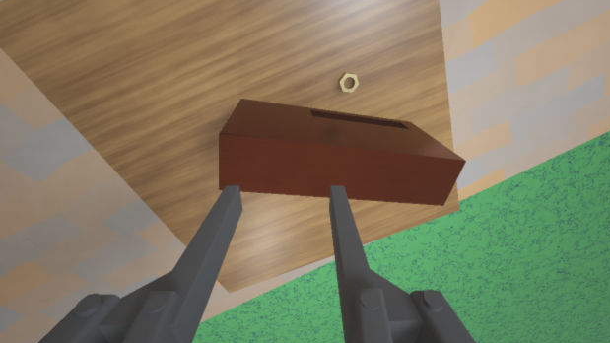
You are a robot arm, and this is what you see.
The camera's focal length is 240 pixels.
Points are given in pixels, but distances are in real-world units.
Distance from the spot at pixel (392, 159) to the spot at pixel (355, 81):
8.9 cm
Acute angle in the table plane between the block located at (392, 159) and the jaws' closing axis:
9°
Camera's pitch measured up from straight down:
31°
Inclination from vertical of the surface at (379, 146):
1°
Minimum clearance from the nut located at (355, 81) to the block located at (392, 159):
2.2 cm
